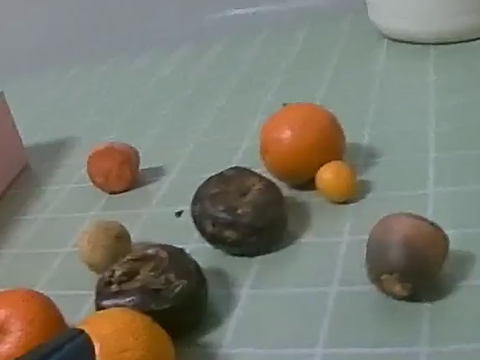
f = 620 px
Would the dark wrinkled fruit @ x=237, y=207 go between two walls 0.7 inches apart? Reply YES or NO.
NO.
